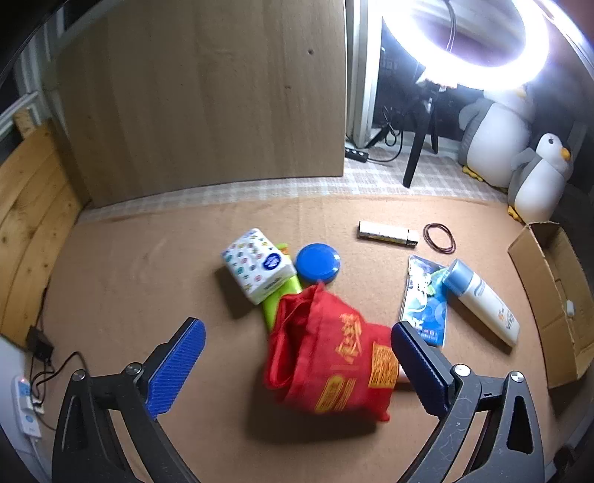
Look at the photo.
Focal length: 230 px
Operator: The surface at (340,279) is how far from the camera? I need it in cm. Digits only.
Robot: 25.9
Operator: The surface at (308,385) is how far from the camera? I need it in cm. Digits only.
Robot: 14.0
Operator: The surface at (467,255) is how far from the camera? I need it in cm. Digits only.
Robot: 26.7
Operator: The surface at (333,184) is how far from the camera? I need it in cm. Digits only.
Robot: 36.0
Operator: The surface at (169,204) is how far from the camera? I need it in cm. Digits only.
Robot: 35.7
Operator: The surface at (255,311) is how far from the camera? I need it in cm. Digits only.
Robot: 24.1
